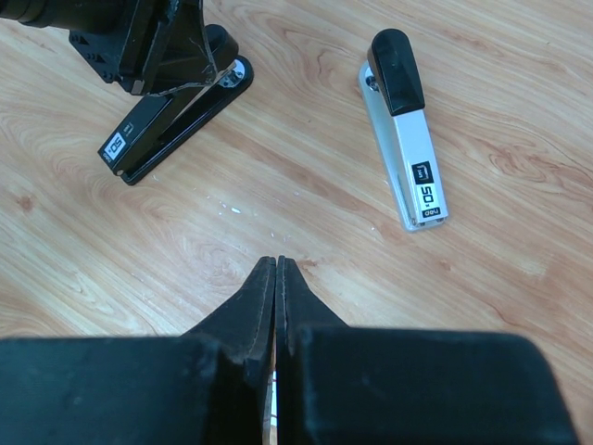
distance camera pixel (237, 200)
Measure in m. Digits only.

0.341

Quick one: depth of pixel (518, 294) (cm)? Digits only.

31.7

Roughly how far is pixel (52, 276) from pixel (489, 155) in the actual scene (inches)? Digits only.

15.3

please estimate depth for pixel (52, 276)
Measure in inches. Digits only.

13.4

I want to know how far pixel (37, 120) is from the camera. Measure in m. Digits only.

0.364

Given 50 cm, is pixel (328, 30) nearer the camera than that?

yes

